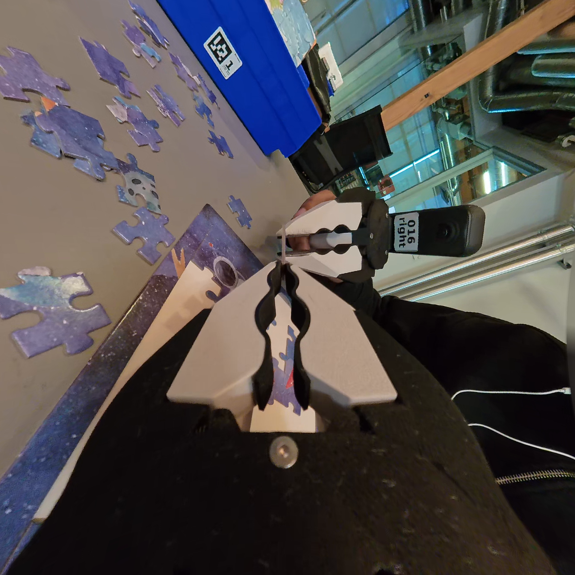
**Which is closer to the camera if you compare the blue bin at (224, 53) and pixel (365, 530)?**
That would be pixel (365, 530).

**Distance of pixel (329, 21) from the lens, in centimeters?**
Maybe 491.4 cm.

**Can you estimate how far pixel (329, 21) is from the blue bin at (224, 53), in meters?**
Roughly 6.961 m.

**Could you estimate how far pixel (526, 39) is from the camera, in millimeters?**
That's 1916 mm.

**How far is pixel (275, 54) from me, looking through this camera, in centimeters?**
Roughly 30.1 cm.

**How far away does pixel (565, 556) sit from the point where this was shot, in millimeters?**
Depth: 203 mm.

